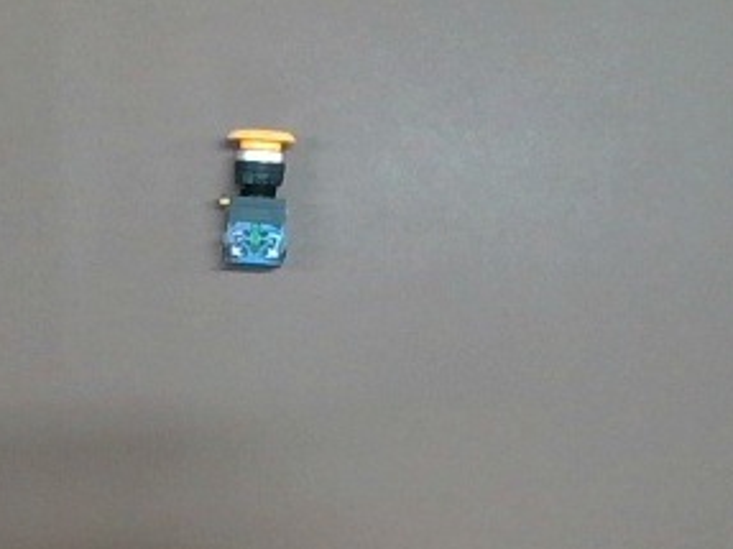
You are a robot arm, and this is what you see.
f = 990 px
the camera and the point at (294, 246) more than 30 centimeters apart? yes
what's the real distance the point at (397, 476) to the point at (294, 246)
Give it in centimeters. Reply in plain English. Roughly 15.5 centimeters in a straight line.
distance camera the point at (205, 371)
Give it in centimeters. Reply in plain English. The camera is 59.7 centimeters from the point at (205, 371).
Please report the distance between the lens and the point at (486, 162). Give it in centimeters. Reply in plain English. Looks like 61.5 centimeters.
